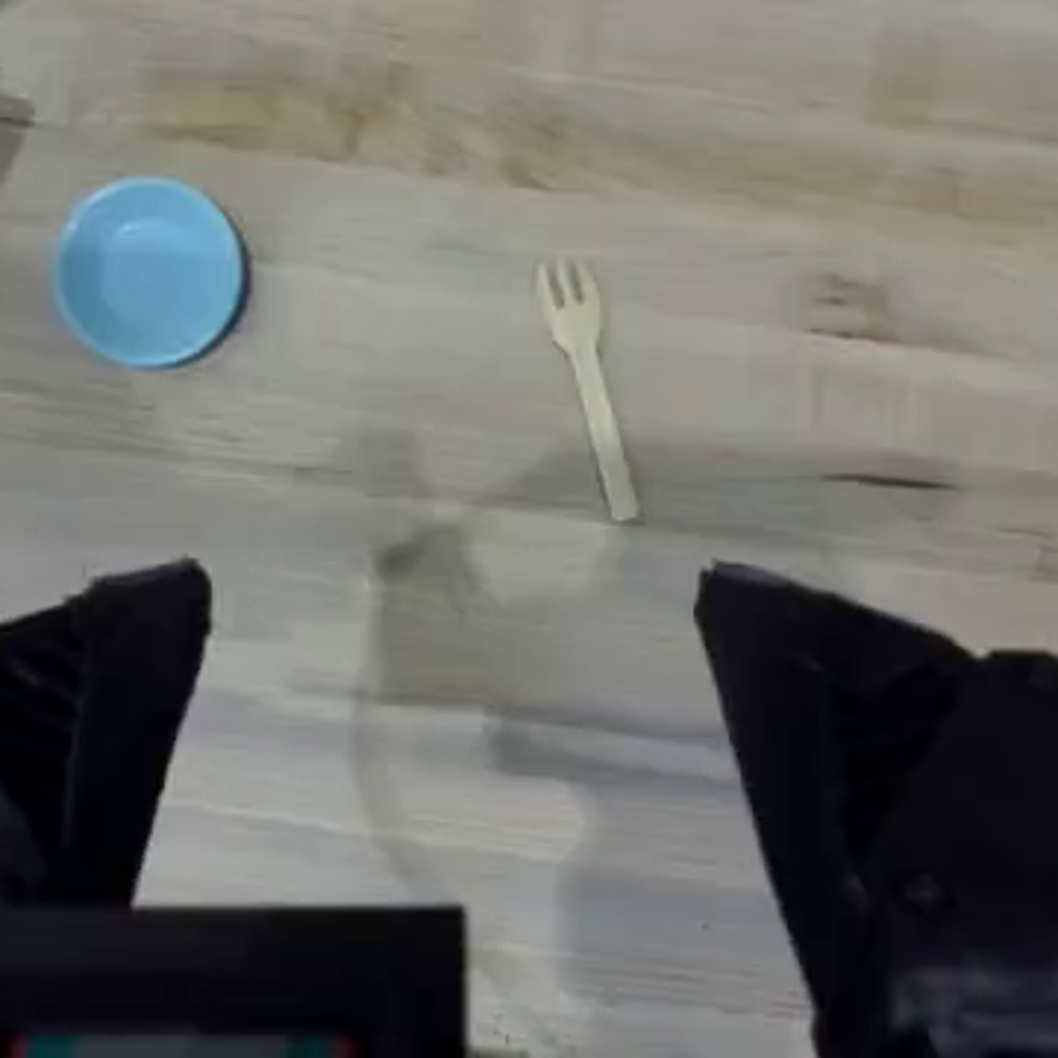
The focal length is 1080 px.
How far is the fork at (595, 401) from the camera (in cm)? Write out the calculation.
True size ≈ 11.4 cm
Edges: (560, 262), (625, 521)
Size in pixels = √((625 - 560)² + (521 - 262)²) = 267 px
Distance from the camera = focal length × true size / size in pixels = 1080 × 11.4 / 267 = 46.1 cm
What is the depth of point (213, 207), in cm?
44.9
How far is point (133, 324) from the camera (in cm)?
45.6
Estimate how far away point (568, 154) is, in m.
0.461
